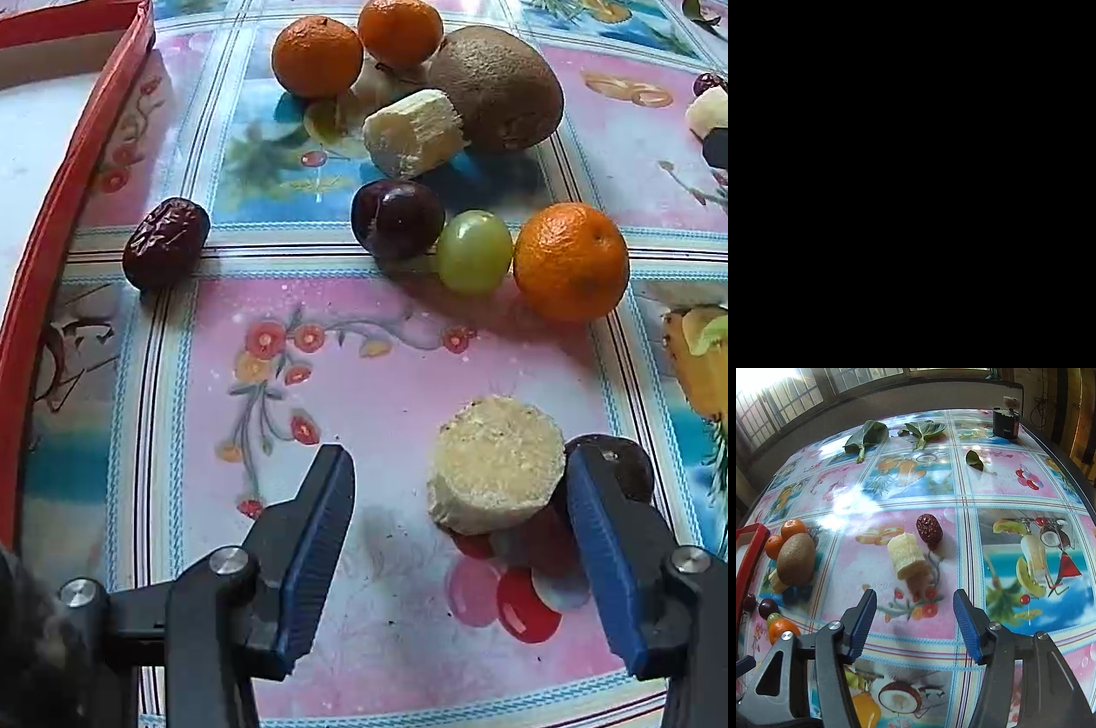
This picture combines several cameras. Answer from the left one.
measured distance the surface at (61, 63) to the kiwi at (497, 86) (m): 0.21
distance between the date at (167, 255) and the pale round sugarcane chunk at (497, 473) (m): 0.11
the red-rimmed white tray at (31, 271) observed depth (m): 0.13
the pale round sugarcane chunk at (497, 473) depth estimate (m): 0.12
the surface at (473, 589) or the kiwi at (497, 86) in front: surface at (473, 589)
the date at (167, 255) distance from viewpoint (m): 0.15
Distance (the surface at (411, 56), the green grape at (475, 252)) (m): 0.11
